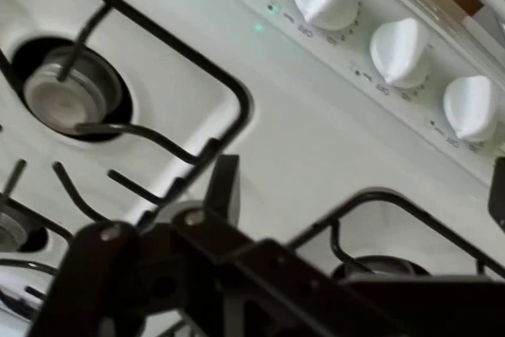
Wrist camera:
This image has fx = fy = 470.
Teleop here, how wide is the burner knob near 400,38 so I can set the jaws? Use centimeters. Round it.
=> About 4 cm across.
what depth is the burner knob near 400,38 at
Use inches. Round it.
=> Depth: 13 in.
